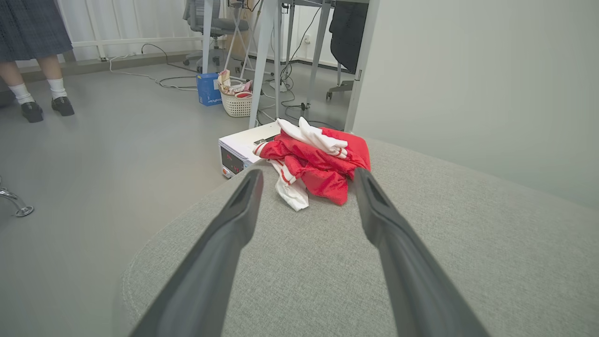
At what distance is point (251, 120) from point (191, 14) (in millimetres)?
1478

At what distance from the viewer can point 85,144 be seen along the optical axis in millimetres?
1061

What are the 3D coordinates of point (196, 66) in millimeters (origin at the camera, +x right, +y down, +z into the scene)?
(-1013, -944, 2248)

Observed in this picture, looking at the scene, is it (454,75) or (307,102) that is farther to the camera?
(307,102)

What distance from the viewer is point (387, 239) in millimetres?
71

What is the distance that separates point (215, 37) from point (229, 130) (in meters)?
1.541

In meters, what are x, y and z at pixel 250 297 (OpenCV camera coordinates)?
(-0.047, 0.131, 0.216)

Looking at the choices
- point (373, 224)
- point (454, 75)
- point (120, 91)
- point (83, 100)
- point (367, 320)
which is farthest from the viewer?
point (120, 91)

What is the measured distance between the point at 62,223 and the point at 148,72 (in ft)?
6.811

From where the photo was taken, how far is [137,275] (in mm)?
242

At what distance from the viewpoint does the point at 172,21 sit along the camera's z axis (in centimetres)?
243.5

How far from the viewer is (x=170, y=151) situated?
1.070m

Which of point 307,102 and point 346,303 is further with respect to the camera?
point 307,102

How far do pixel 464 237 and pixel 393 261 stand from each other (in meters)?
0.283

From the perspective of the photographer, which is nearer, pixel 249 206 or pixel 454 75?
pixel 249 206

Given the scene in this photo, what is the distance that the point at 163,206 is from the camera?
2.566 ft

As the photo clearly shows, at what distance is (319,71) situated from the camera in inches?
111.16

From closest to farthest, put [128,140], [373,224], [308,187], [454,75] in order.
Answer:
[373,224]
[308,187]
[454,75]
[128,140]

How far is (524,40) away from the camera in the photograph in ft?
1.556

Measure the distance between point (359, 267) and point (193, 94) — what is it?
189.1 cm

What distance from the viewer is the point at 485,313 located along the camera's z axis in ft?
0.667

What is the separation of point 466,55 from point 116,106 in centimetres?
186.3

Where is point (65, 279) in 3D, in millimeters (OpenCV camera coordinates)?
(-599, 305, 551)
